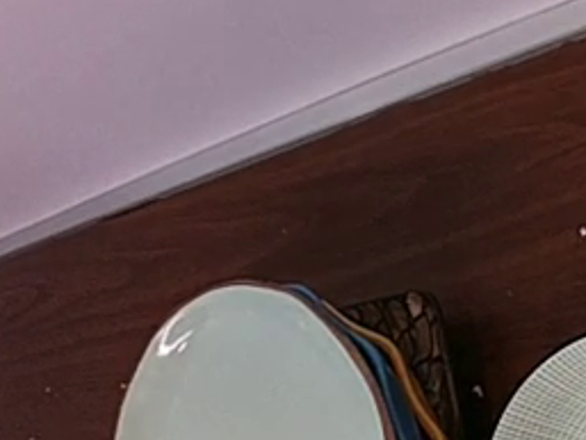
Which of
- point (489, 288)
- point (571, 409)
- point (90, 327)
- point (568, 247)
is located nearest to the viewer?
point (571, 409)

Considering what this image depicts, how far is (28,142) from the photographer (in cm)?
57.6

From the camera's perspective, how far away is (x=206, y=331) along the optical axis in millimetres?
368

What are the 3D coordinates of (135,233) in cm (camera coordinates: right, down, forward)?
(-11.7, 1.2, 57.2)

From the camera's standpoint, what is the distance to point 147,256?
55.5 cm

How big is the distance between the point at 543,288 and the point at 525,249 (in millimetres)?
21

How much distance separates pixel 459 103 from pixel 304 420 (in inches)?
7.19

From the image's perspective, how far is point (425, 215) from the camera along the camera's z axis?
38.8 centimetres

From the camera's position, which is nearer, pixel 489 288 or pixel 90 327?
pixel 489 288

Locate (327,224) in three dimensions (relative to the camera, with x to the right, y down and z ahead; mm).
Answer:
(19, 2, 435)

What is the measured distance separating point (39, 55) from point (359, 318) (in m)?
0.260

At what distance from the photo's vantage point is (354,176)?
43.2 cm

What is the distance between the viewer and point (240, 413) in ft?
1.163

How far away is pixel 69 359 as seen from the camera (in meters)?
0.591

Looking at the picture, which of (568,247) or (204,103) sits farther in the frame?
(204,103)

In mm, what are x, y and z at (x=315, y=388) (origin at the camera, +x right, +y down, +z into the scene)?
(8, 69, 314)

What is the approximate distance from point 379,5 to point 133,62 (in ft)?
0.530

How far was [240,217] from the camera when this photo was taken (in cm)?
49.1

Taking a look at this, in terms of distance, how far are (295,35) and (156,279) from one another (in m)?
0.206

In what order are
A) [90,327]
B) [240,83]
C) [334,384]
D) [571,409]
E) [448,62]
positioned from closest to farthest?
1. [571,409]
2. [334,384]
3. [448,62]
4. [240,83]
5. [90,327]

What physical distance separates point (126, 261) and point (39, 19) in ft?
0.669

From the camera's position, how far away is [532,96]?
36.2 centimetres
